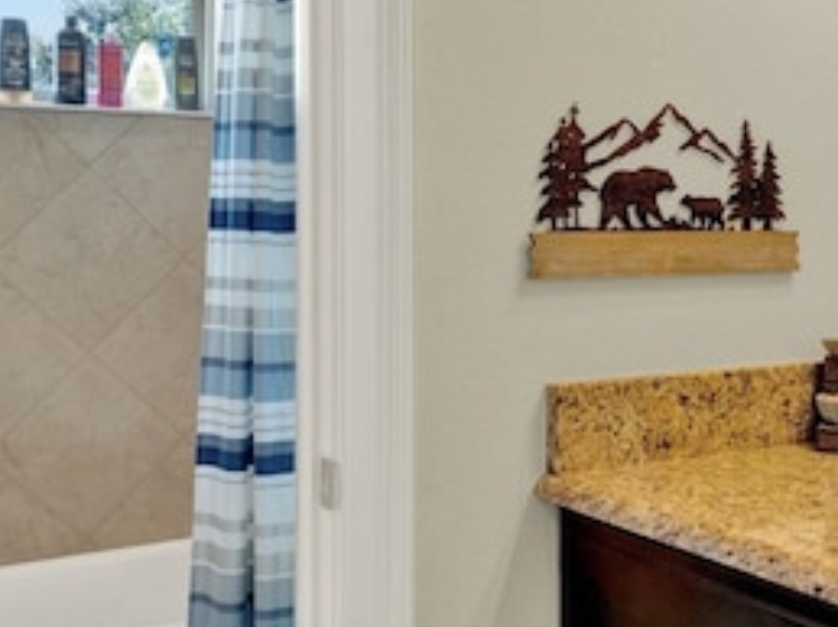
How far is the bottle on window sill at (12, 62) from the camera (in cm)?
291.6
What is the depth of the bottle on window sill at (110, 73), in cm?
304.5
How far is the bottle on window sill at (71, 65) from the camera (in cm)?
296.9
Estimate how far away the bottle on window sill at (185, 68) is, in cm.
316.6
